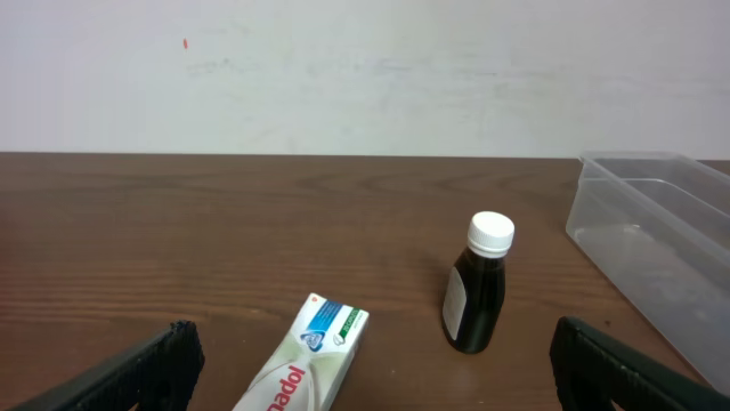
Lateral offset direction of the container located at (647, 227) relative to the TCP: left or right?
That's right.

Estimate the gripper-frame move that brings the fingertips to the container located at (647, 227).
The gripper should go 24.5 centimetres right, 8.7 centimetres down and 21.1 centimetres forward.

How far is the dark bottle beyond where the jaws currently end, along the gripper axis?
14.2 centimetres from the fingertips.

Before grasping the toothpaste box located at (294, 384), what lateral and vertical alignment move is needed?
Correction is 4.6 centimetres left and 13.1 centimetres down.

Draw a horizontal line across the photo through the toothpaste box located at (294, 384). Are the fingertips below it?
No.

